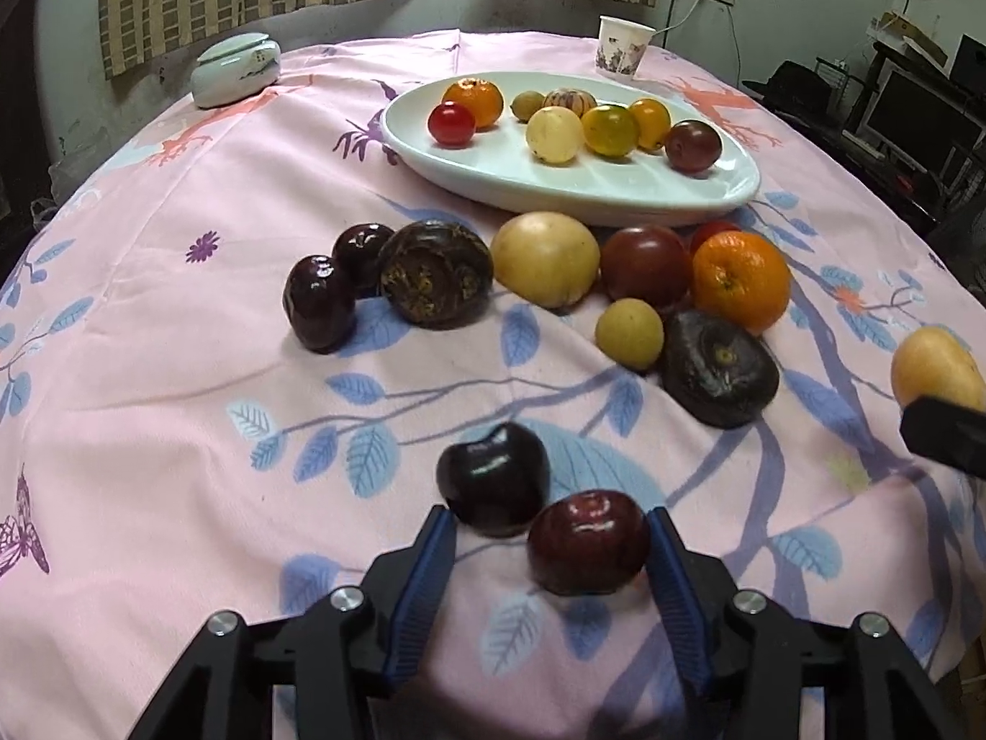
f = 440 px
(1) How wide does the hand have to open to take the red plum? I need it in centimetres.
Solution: roughly 3.1 cm
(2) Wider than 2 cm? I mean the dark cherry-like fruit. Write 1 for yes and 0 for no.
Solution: 1
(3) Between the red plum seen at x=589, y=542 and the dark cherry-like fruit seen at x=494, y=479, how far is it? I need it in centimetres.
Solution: roughly 3.0 cm
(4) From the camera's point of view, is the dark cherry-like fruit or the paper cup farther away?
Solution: the paper cup
